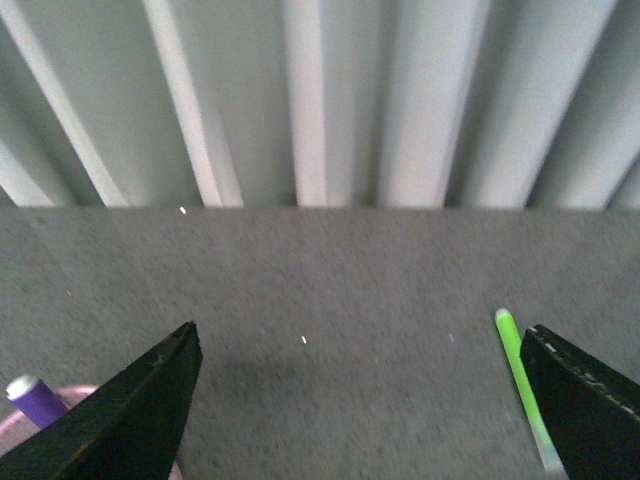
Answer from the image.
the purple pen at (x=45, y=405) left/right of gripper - left
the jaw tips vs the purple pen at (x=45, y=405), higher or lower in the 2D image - higher
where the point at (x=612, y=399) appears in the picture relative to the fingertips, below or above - below
